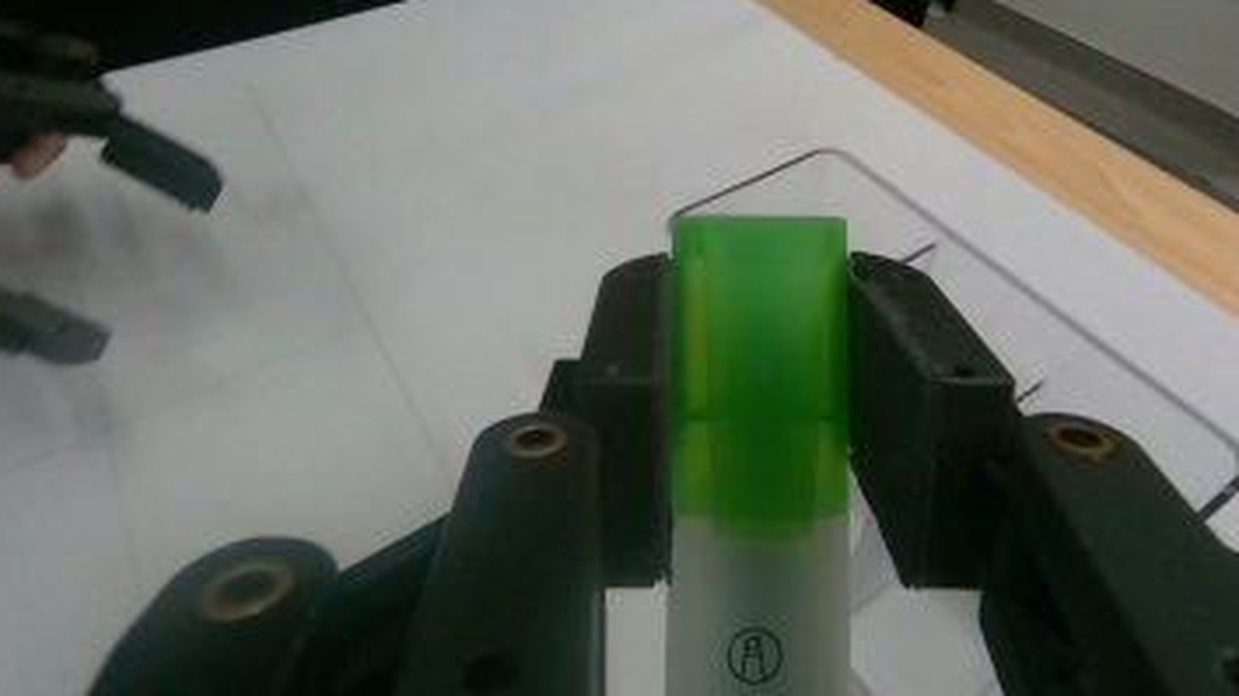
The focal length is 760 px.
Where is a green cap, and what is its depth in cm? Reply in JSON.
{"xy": [757, 267], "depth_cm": 8.5}
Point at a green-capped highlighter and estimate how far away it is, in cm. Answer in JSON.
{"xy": [757, 599], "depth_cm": 8.0}
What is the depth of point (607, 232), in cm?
33.9
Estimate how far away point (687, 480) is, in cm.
8.2
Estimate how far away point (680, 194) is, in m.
0.359
